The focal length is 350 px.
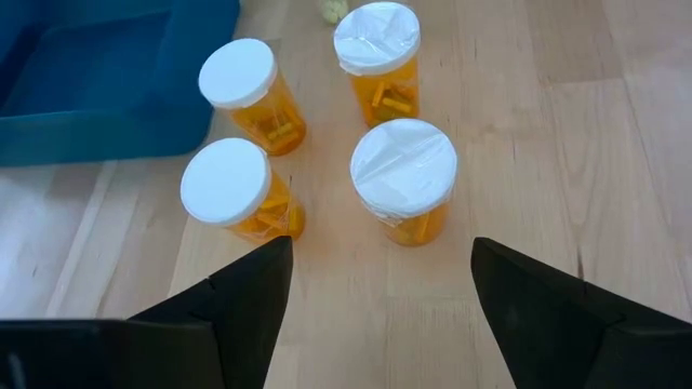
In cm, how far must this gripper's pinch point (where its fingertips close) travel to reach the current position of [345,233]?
10.7

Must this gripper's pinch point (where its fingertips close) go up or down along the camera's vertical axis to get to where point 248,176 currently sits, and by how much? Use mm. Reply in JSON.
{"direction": "up", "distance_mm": 29}

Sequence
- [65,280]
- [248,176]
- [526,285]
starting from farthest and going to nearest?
1. [65,280]
2. [248,176]
3. [526,285]

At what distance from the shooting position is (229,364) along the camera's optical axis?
7.0 centimetres

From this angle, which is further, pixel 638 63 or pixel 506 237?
pixel 638 63

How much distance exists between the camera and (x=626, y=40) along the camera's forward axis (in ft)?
0.748

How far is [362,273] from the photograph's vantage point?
0.666 ft

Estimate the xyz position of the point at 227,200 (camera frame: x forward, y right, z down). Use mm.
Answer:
(163, -56, 1)

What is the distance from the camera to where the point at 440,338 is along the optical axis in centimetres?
18.0

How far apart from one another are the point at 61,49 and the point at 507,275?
47.3 cm

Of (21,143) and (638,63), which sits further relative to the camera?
(21,143)

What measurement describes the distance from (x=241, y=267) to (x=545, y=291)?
6.7 centimetres

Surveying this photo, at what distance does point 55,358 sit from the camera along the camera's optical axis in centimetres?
3.6

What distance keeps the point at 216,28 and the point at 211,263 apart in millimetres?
189

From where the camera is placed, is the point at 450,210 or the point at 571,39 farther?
the point at 571,39

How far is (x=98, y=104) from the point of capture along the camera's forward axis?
1.033 ft

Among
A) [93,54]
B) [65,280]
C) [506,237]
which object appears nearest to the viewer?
[506,237]

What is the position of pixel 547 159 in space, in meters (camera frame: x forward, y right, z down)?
(0.206, 0.118, -0.023)

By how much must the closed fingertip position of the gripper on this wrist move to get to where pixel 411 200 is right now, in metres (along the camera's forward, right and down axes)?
(0.032, 0.015, -0.018)

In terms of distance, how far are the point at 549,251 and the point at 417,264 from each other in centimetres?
7.0

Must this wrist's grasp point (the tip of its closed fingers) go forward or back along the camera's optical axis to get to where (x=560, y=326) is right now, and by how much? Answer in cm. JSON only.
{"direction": "back", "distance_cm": 4.4}

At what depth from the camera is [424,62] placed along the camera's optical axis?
257mm

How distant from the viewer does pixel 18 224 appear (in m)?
0.278

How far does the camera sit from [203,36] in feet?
0.862

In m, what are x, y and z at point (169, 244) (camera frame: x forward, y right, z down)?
(0.240, -0.124, 0.032)

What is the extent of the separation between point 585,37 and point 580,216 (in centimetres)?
13.3
